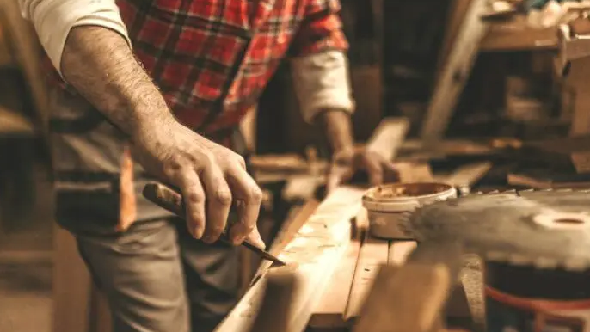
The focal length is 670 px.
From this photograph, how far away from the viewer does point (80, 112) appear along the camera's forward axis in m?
1.69

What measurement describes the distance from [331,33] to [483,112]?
8.68 feet

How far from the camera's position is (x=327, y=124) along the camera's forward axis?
2.19m

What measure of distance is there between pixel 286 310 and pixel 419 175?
1404 millimetres

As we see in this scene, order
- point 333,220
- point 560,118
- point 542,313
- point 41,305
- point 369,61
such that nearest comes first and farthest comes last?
point 542,313, point 333,220, point 560,118, point 41,305, point 369,61

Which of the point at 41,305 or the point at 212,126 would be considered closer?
the point at 212,126

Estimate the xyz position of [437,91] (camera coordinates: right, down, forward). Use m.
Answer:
(0.71, -0.37, 3.35)

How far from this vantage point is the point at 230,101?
1.81 meters

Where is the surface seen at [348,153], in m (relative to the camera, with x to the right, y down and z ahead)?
(0.17, -0.04, 2.08)

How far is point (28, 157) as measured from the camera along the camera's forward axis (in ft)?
18.9

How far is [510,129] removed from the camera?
131 inches

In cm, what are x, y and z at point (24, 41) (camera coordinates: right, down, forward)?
(-200, -92, 497)

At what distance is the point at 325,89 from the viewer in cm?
218

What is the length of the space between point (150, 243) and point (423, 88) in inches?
143

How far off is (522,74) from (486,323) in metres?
3.29

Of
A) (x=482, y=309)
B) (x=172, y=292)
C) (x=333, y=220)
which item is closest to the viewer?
(x=482, y=309)

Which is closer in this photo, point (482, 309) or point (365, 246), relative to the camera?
point (482, 309)

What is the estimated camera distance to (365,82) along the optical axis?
405 centimetres

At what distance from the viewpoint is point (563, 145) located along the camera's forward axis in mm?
1772

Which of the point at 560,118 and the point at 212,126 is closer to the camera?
the point at 212,126

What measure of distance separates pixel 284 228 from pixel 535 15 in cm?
102

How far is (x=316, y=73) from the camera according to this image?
7.15 ft

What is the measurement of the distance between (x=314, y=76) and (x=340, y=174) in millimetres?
365
